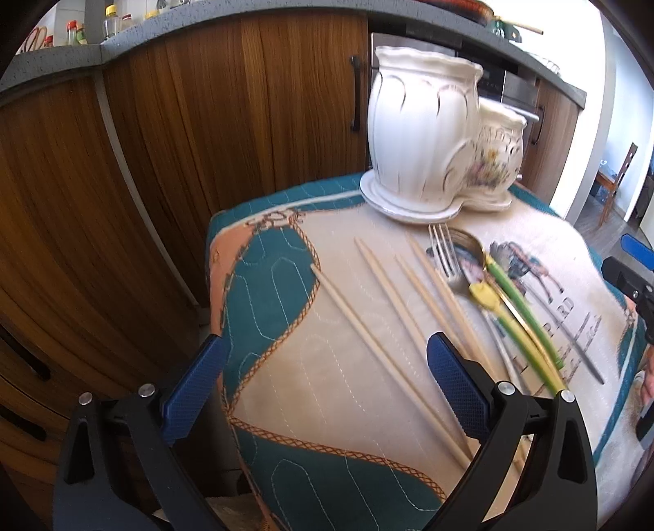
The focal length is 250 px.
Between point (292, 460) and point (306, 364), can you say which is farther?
point (306, 364)

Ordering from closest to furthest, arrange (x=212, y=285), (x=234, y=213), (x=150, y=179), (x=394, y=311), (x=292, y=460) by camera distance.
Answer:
(x=292, y=460)
(x=394, y=311)
(x=212, y=285)
(x=234, y=213)
(x=150, y=179)

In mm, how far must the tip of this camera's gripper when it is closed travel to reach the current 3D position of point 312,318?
27

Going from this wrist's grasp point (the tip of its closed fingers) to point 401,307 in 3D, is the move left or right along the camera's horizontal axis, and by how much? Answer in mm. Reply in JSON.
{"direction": "right", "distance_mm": 51}

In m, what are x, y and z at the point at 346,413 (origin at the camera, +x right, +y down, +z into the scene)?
(0.012, 0.076, 0.115)

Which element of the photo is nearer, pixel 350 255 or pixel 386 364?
pixel 386 364

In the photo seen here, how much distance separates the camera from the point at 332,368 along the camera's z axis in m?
0.13

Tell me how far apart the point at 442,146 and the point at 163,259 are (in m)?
0.55

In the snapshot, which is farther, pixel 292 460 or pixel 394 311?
pixel 394 311

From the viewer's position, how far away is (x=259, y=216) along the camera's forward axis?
0.748 ft

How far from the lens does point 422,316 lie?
6.12 inches

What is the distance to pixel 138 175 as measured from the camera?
352 mm

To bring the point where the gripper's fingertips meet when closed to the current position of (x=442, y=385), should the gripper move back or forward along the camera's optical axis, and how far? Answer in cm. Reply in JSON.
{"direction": "back", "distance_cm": 4.0}

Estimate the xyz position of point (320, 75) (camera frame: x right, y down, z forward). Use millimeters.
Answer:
(-6, -327, 335)

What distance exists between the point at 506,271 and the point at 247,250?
22.4 cm

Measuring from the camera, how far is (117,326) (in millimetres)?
266

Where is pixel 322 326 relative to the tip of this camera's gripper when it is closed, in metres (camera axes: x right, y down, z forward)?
(0.000, 0.001, 0.022)

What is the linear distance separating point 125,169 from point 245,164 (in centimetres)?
23.9

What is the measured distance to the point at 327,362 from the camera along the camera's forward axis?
13.6cm

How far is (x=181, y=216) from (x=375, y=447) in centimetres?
50.7

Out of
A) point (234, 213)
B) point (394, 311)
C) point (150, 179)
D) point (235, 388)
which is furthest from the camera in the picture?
point (150, 179)

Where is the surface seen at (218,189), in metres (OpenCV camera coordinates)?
(-0.202, -0.151, 0.437)

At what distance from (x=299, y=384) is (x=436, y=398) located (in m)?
0.08

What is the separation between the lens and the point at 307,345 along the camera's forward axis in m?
0.14

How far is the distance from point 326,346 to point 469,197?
7.85 inches

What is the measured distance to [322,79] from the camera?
1.120ft

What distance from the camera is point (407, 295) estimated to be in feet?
0.55
